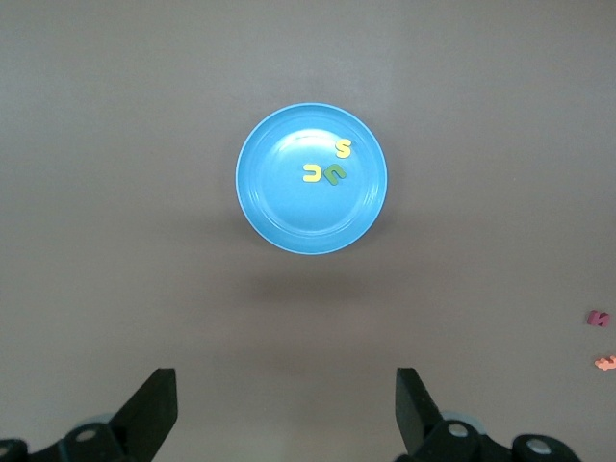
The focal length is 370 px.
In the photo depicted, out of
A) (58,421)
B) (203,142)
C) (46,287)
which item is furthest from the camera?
(58,421)

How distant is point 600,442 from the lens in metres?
0.60

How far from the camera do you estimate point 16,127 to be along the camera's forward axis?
49.3 centimetres

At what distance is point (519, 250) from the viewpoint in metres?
0.53

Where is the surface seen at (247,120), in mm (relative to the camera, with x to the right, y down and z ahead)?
(-83, -151, 491)

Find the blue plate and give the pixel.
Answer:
(289,212)

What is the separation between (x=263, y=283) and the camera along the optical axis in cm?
54.1

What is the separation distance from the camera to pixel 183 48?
470 millimetres

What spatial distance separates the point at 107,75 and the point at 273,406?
532mm

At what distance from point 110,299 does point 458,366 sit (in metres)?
0.54

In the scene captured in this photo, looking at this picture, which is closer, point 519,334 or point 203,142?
point 203,142

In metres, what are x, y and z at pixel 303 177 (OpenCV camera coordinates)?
(-0.010, -0.077, 0.501)

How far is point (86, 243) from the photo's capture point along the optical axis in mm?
529

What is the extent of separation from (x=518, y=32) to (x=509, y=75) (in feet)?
0.17

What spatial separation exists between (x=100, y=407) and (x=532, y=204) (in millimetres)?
724

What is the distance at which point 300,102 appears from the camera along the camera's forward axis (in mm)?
486

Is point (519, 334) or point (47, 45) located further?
point (519, 334)

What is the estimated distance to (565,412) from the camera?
1.936ft
